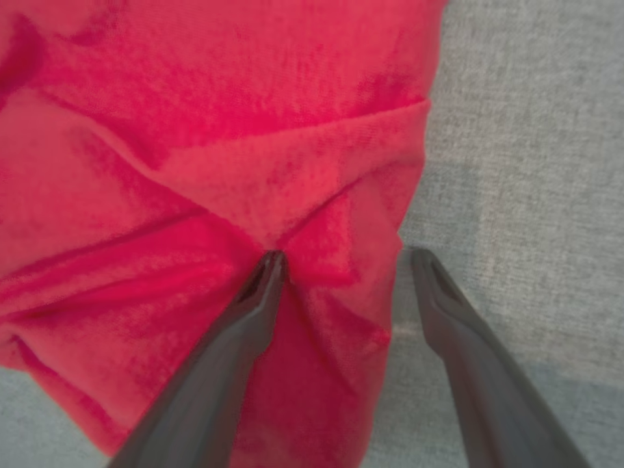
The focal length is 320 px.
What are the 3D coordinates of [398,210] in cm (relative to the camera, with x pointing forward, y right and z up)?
(9.5, 2.6, 0.7)

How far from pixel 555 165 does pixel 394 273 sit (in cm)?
5.5

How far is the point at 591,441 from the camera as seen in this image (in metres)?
0.09

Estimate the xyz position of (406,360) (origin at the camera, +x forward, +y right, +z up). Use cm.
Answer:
(9.9, 3.0, -4.0)

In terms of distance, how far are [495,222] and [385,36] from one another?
0.06 metres

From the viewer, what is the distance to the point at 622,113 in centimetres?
7.9

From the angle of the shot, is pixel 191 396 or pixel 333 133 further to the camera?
pixel 333 133

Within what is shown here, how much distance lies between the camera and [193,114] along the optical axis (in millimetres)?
105

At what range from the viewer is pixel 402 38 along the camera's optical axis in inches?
3.39

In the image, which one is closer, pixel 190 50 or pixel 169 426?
pixel 169 426

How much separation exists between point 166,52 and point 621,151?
0.14 m

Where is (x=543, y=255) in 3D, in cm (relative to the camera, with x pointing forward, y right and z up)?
(8.6, 6.6, -0.6)

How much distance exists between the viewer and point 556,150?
84mm

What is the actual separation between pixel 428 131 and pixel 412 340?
63mm

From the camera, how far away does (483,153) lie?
88 millimetres

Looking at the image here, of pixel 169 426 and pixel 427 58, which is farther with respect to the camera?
pixel 427 58

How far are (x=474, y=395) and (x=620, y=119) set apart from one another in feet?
0.28

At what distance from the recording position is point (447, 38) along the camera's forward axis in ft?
0.29

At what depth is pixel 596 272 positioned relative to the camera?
83mm

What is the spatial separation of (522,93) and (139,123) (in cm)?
11.8

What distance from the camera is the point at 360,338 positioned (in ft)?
0.32
